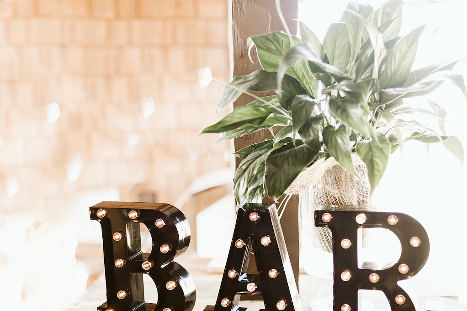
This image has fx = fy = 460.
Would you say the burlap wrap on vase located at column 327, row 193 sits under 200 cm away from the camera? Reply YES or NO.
YES
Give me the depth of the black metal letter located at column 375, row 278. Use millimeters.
The black metal letter located at column 375, row 278 sits about 769 mm away.
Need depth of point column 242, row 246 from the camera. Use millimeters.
It's roughly 819 mm from the lens.
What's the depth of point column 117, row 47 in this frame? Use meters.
1.052 m from the camera.
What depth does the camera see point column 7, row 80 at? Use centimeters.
It's about 103.4 cm away.
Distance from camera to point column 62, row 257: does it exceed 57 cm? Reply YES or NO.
YES
